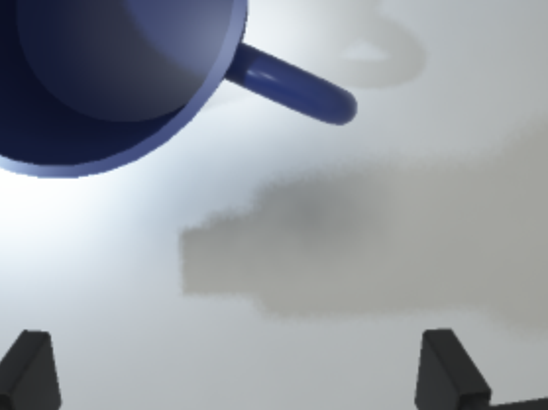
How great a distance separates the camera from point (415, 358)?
0.240 m

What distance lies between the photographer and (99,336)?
0.758 feet

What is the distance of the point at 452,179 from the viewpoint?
0.221 metres

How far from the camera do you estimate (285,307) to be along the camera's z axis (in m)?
0.231

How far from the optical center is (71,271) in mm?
224

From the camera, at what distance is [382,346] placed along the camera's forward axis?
9.36 inches

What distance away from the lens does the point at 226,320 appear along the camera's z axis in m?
0.231
